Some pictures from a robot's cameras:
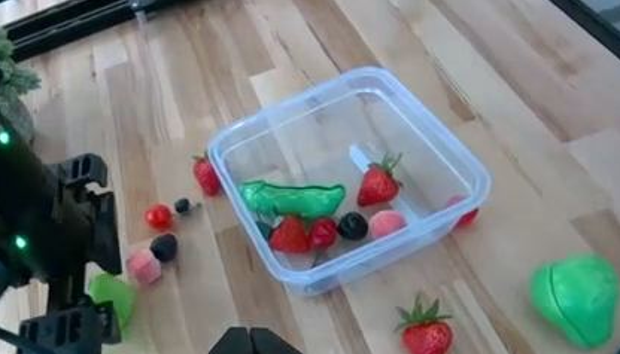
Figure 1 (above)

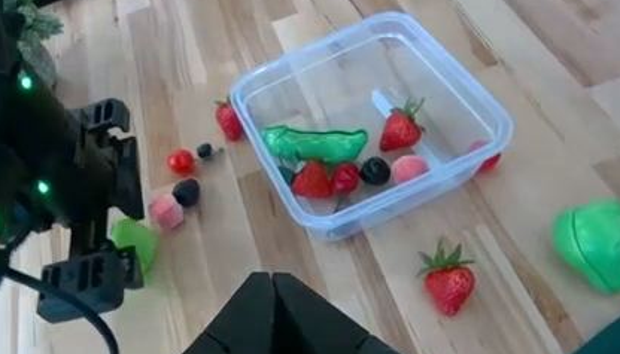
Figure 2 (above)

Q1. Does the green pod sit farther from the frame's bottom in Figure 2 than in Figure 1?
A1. yes

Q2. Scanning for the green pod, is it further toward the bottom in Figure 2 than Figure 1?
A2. no

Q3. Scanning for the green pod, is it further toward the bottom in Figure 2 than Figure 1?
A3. no

